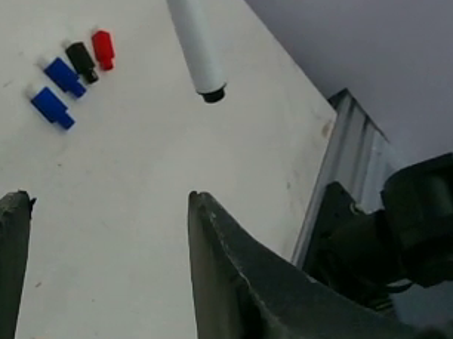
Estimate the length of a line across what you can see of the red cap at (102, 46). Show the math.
True size ≈ 3.6 cm
Edges: (98, 30), (109, 70)
Apparent size = sqrt((109 - 98)^2 + (70 - 30)^2) = 41 px
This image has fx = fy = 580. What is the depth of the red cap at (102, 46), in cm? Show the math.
Distance = focal length * true size / apparent size = 580 * 3.6 / 41 = 50.9 cm
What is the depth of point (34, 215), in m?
0.361
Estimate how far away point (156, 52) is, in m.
0.535
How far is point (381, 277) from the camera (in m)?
0.491
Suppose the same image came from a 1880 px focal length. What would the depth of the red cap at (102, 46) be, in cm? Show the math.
Distance = focal length * true size / apparent size = 1880 * 3.6 / 41 = 165.1 cm
